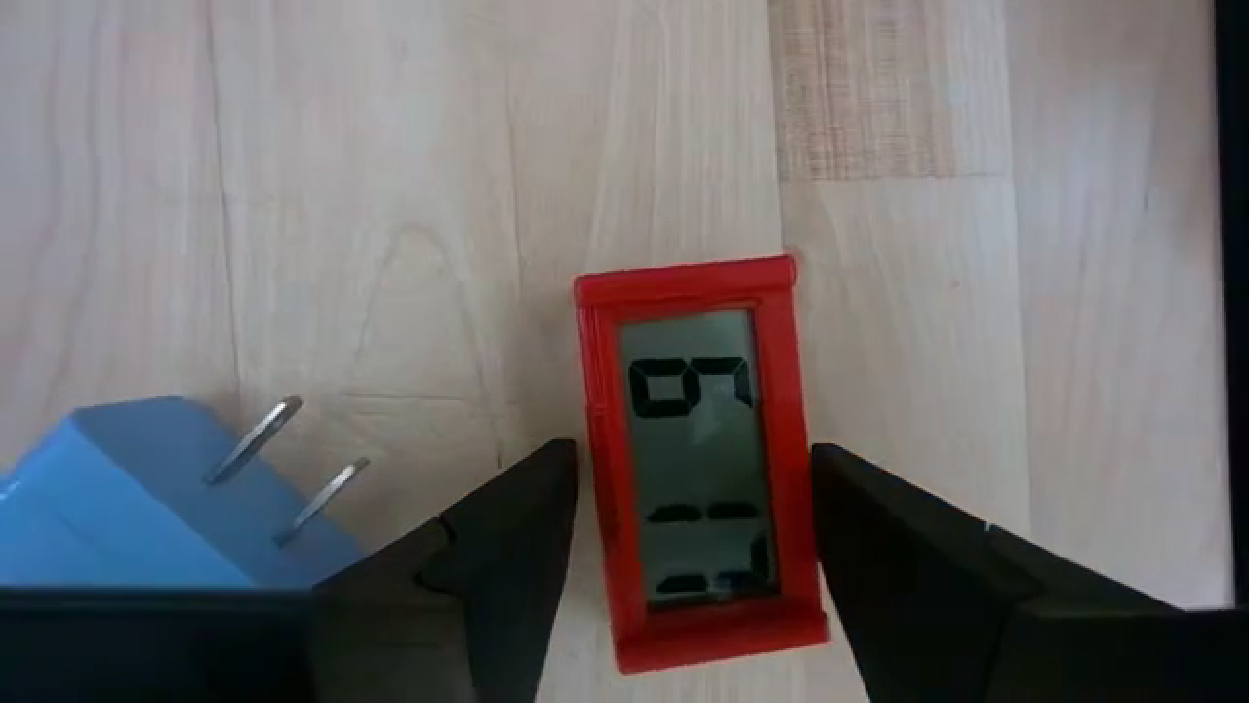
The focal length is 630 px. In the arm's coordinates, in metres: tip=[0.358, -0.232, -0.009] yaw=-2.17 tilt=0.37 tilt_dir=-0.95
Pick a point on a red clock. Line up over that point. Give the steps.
Red clock: at (713, 469)
Going straight down, the gripper lands at: (688, 467)
Gap right in the image: about 0.000 m
Gap up in the image: about 0.002 m
Image right, in the arm's axes = (cos(yaw), sin(yaw)) = (cos(-2.17), sin(-2.17)) = (-0.564, -0.826)
Image up, in the arm's axes = (-sin(yaw), cos(yaw)) = (0.826, -0.564)
Move = gap right * image right + gap up * image up = 0.000 * (-0.564, -0.826) + 0.002 * (0.826, -0.564) = (0.002, -0.001) m
New position = tip + move = (0.358, -0.232) + (0.002, -0.001) = (0.360, -0.233) m
Distance to move = sqrt(0.002^2 + (-0.001)^2) = 0.002 m
Lined up to begin with (within 0.02 m)? 0.002 < 0.02, so yes
